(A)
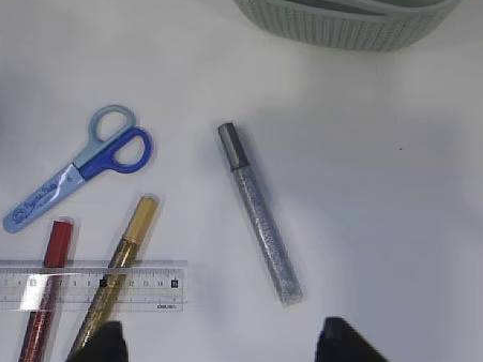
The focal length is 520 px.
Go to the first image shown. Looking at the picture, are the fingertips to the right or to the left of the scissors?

right

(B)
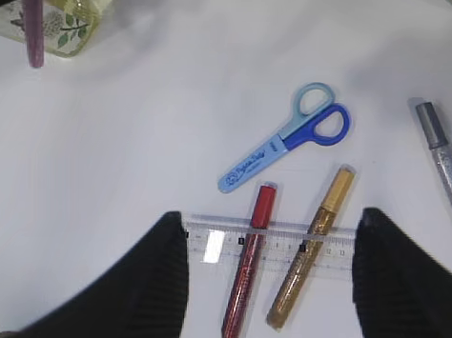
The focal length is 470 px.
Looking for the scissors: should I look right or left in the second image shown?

right

